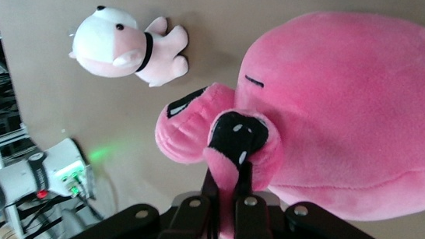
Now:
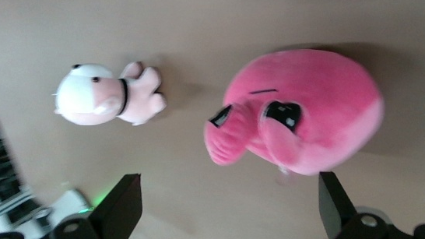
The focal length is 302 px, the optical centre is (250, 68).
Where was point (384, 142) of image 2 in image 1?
out of view
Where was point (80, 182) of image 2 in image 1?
[80, 133]
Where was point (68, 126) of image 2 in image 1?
[80, 73]
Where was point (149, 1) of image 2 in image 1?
out of view
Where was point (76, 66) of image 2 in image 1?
[101, 8]
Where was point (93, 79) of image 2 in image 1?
[116, 26]
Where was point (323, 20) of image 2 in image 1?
[410, 6]
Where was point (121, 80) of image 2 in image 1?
[145, 34]
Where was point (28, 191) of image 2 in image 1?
[23, 130]
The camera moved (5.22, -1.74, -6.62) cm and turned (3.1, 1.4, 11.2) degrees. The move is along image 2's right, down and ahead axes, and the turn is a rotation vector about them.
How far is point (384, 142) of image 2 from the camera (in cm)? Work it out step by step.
Same point in image 1: out of view, so can't triangulate
Depth by eye ≈ 39.7 cm
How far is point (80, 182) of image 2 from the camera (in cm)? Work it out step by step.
Same point in image 1: (80, 133)
Lens distortion: small
With the camera's turn undone = (80, 133) rotated by (-3.1, -1.4, -11.2) degrees = (85, 185)
Parallax in x = 85 - 80 = 5 px, too small to triangulate
Depth by eye ≈ 108.2 cm
